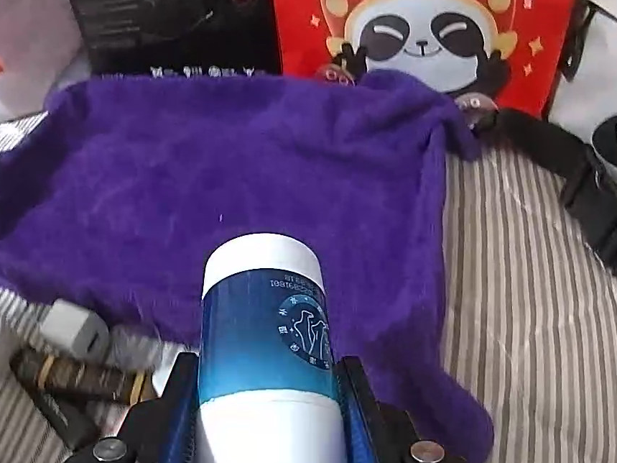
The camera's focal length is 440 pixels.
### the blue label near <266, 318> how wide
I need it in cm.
It's about 3 cm across.

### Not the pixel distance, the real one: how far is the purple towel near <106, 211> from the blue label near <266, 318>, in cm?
Roughly 25 cm.

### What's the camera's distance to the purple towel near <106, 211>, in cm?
The camera is 31 cm from the purple towel near <106, 211>.

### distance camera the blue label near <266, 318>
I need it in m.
0.10 m from the camera.

